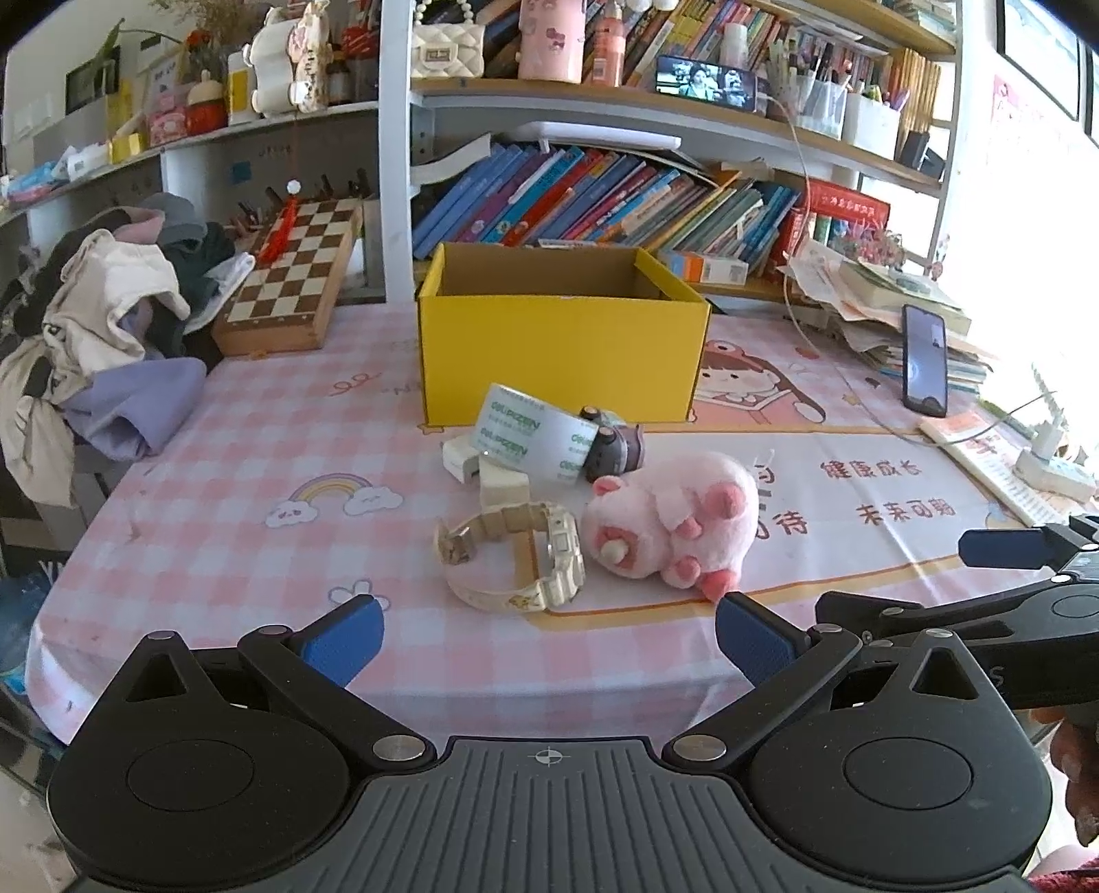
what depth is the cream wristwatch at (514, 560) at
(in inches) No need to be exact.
13 in

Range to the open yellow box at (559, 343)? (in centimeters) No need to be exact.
40 cm

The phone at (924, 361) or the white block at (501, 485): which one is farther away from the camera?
the phone

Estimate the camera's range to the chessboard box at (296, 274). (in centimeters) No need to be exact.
56 cm

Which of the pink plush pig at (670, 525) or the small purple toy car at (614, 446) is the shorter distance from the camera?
the pink plush pig

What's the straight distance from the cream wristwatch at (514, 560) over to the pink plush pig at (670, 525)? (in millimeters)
103 mm

